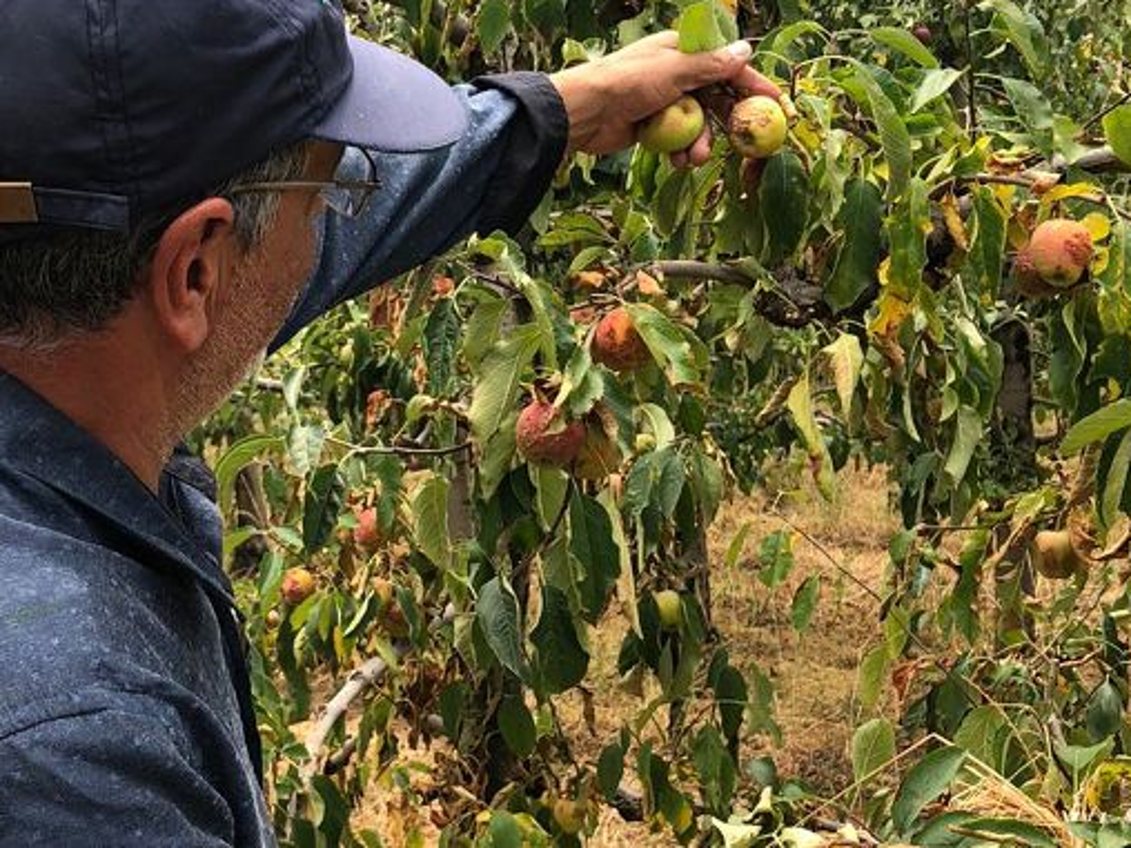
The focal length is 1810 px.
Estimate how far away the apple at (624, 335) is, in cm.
170.8
